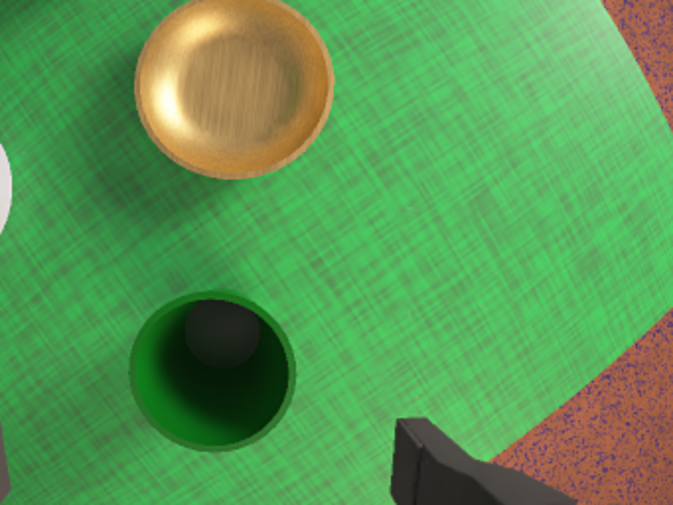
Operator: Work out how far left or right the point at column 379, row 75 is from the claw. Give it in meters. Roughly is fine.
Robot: 0.09 meters right.
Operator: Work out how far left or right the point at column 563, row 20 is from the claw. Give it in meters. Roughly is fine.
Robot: 0.21 meters right.
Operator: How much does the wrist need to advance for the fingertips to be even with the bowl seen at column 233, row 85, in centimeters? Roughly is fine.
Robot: 15 centimeters.
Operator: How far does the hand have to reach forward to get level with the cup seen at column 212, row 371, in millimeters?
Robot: 149 millimeters.
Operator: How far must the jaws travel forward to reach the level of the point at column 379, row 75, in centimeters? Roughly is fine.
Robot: 16 centimeters.
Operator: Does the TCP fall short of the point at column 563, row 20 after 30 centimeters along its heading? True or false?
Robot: False.
